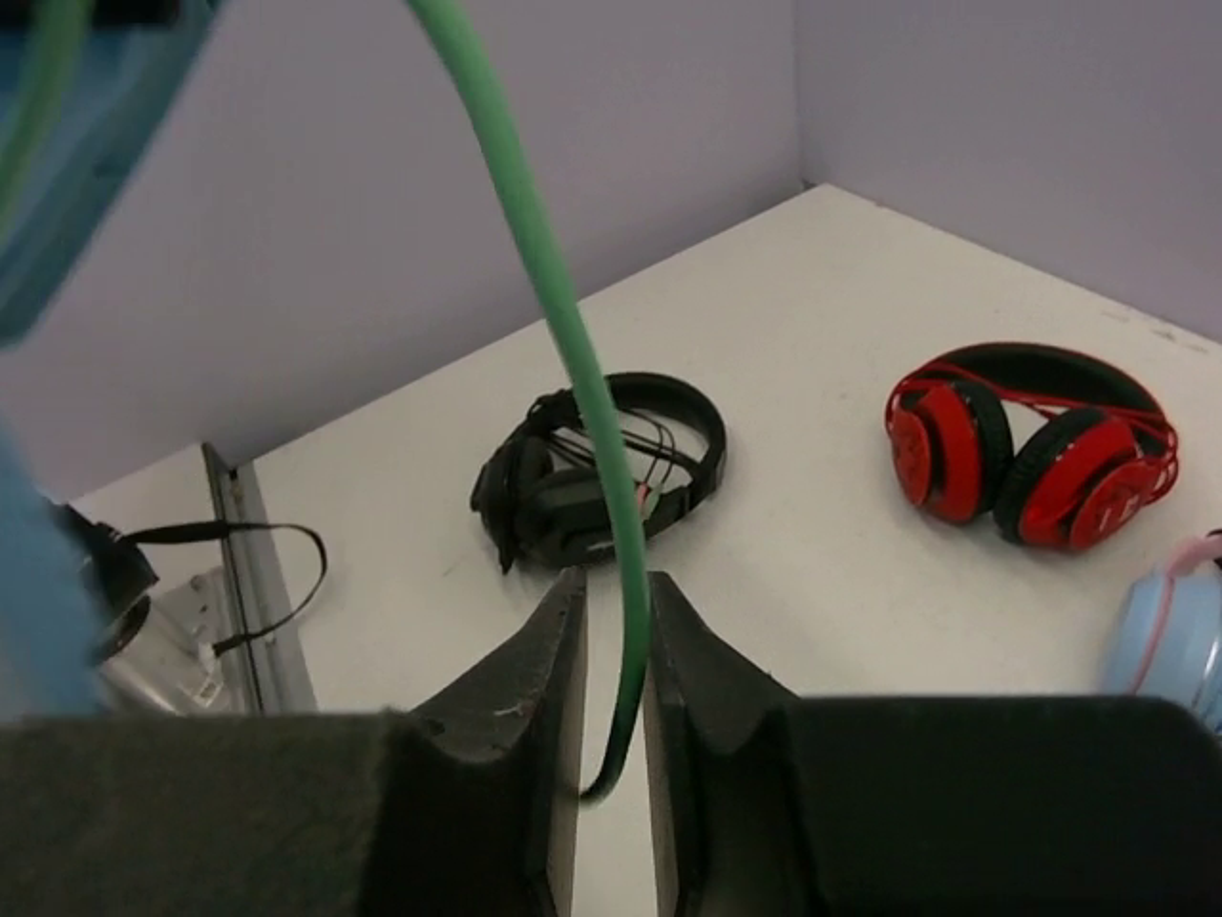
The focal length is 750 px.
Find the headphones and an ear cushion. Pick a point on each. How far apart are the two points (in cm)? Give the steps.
Headphones: pixel (1100, 459), depth ≈ 41.2 cm
Ear cushion: pixel (1054, 438), depth ≈ 42.3 cm
Difference in the image plane ≈ 2.3 cm
Depth difference = 42.3 - 41.2 = 1.1 cm
Straight-line distance = sqrt(difference in the image plane^2 + depth difference^2) = sqrt(2.3^2 + 1.1^2) = 2.5 cm
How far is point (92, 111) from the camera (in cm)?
14.3
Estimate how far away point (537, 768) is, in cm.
7.2
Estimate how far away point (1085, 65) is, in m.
0.56
